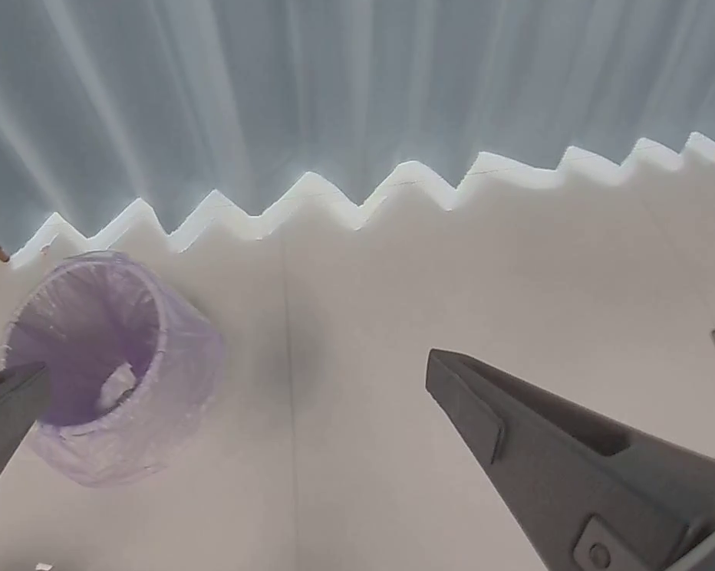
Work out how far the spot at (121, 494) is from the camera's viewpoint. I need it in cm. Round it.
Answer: around 52 cm
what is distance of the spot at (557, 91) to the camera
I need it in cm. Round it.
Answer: around 63 cm
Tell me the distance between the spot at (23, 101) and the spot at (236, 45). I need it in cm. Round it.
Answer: around 37 cm
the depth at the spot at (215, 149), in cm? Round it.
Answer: around 63 cm
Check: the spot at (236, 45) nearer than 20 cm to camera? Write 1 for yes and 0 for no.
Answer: 0
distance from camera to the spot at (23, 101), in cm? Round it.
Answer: around 43 cm
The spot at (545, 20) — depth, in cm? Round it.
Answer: around 49 cm
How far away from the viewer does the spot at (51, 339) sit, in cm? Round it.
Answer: around 43 cm
